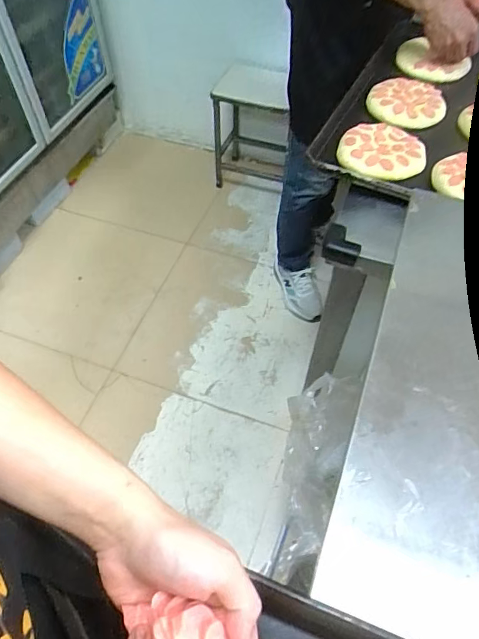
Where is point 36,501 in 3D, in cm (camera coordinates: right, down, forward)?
(-11.8, 10.6, 26.6)

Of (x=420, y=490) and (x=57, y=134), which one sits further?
(x=57, y=134)

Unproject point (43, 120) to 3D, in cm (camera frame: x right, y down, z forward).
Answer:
(-68.7, -69.7, 163.2)

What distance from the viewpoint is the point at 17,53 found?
1.454 metres

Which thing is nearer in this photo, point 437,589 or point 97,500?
point 97,500

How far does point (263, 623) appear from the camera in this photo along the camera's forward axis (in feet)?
1.155

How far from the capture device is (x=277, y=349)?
153.5 cm

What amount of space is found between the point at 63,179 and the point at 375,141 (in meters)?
1.405

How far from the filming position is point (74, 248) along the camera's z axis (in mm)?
1786

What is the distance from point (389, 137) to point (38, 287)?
1293mm

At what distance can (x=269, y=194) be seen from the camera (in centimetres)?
196.2

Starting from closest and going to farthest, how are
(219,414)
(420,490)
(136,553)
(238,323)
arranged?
(136,553) < (420,490) < (219,414) < (238,323)

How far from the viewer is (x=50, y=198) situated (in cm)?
181.8

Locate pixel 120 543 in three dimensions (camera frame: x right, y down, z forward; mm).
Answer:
(-67, 125, 257)

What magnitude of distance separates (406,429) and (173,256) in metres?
1.419

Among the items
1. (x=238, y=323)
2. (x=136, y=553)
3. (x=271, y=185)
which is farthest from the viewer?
(x=271, y=185)

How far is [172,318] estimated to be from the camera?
1.579 meters

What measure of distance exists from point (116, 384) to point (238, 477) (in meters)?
0.482

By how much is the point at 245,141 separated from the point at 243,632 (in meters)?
2.051

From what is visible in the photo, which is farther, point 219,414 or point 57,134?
point 57,134

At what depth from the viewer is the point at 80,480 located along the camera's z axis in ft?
0.862

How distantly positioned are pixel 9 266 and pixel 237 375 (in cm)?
95.6

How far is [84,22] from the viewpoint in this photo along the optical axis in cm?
173.8
